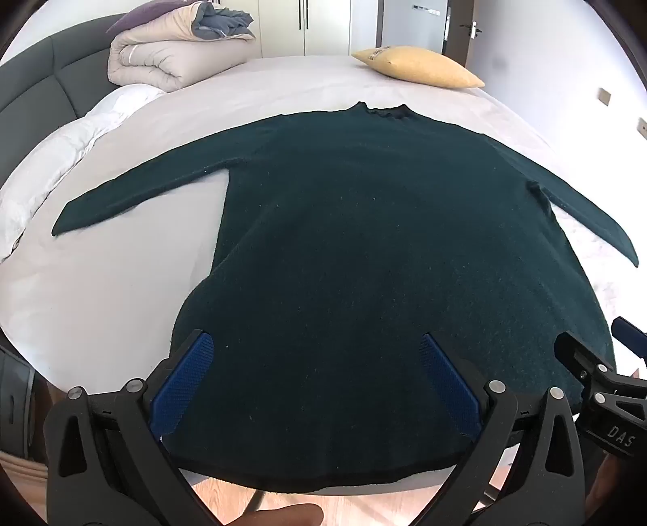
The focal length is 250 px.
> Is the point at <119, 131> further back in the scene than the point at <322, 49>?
No.
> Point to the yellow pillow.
<421, 67>
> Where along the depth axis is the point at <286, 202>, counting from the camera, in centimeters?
29.6 cm.
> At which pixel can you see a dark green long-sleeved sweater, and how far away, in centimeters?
<364, 227>, 27.0 cm
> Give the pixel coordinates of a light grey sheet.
<121, 283>
